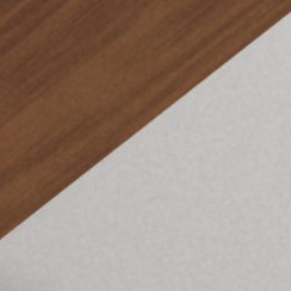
The distance from the camera to the spot at pixel <218, 55> is 307 millimeters.
The distance from the camera to the spot at pixel <129, 11> is 306 millimeters.
The distance from the camera to the spot at pixel <284, 260> is 325 millimeters.
The distance from the camera to the spot at pixel <269, 253> is 325 millimeters.
In the real scene, the spot at pixel <269, 253> and the spot at pixel <129, 11> are separated by 103 millimeters, point to point.
The distance from the spot at pixel <284, 260> to the spot at pixel <218, 55> is 81 millimeters.
